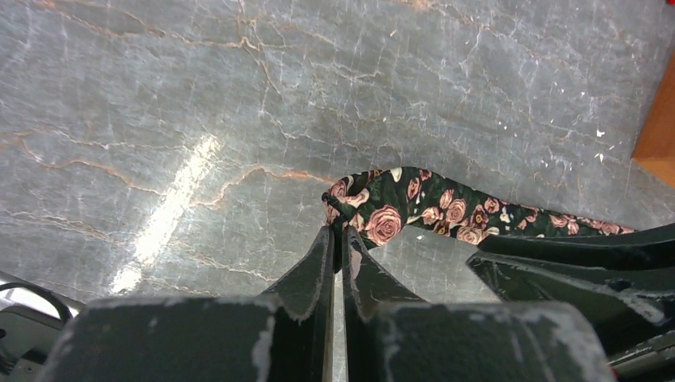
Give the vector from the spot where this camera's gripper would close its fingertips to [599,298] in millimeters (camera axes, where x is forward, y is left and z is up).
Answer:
(22, -131, -35)

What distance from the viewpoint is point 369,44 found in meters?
0.280

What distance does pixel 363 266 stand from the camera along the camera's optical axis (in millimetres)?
98

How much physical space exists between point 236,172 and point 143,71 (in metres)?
0.093

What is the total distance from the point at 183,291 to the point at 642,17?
0.515 metres

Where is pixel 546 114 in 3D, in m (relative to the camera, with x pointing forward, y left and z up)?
(0.333, -0.198, 0.076)

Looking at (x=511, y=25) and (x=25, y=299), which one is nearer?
(x=25, y=299)

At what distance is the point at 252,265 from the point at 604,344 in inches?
8.84

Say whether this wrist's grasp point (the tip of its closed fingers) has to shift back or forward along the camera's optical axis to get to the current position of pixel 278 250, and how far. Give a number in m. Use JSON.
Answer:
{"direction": "forward", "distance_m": 0.121}

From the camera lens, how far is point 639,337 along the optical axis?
0.158m

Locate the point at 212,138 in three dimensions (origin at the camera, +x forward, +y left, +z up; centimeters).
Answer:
(25.2, 9.6, 3.9)

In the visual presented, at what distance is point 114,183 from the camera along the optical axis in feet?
0.777

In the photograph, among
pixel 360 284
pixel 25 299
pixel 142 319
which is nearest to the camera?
pixel 142 319

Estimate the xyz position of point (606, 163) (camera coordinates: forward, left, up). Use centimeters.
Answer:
(35.8, -27.7, 3.0)

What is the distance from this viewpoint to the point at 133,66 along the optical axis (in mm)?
236

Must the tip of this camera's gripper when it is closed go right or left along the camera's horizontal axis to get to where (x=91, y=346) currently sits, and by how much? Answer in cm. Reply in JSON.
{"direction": "left", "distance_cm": 2.1}

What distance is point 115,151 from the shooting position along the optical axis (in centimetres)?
23.6

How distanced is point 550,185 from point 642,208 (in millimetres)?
132

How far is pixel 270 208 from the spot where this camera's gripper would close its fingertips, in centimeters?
12.9

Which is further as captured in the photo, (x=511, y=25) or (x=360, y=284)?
(x=511, y=25)

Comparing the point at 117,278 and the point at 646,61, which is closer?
the point at 117,278

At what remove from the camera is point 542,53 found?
1.074 feet

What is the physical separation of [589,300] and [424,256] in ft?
0.461

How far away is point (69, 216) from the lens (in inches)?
9.08

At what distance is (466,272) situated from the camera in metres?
0.318

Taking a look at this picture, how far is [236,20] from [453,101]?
0.189 meters

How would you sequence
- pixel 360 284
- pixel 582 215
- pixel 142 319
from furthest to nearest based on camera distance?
pixel 582 215, pixel 360 284, pixel 142 319
